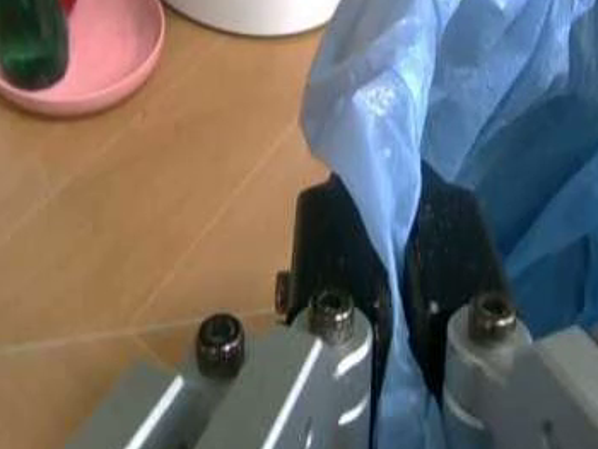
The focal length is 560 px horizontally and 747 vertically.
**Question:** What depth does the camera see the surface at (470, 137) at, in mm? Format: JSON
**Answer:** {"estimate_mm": 168}

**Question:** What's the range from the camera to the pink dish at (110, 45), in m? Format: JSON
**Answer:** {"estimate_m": 0.681}

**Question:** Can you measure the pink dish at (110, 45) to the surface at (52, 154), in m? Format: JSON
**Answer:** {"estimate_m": 0.139}

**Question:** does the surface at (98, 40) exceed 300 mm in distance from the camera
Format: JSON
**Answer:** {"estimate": true}

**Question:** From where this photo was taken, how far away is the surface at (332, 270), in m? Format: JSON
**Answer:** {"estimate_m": 0.104}

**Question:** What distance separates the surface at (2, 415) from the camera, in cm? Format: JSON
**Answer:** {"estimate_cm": 46.5}

